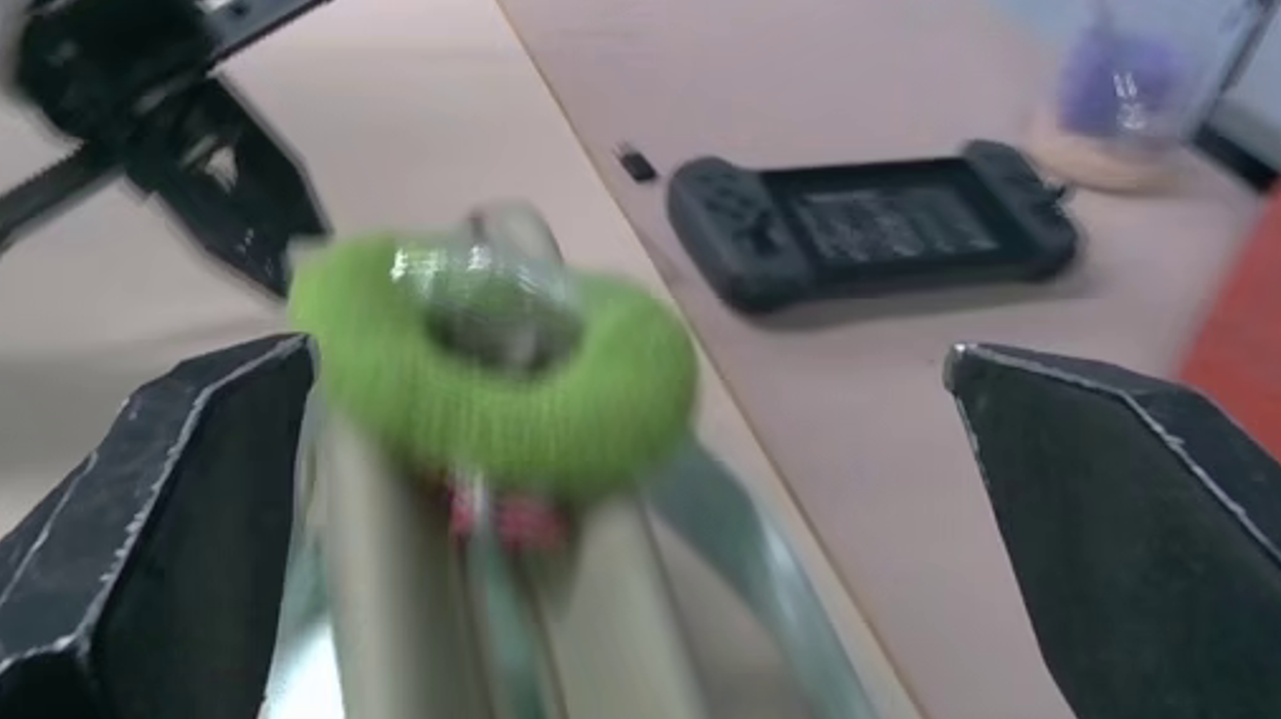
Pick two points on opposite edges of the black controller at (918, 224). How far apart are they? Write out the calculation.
Real size: about 19.8 cm
Endpoints: (683, 238), (1067, 216)
Size in the image = sqrt((1067 - 683)^2 + (238 - 216)^2) = 385 px
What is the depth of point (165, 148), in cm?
26.9
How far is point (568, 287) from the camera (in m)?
0.221
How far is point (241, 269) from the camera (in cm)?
26.4
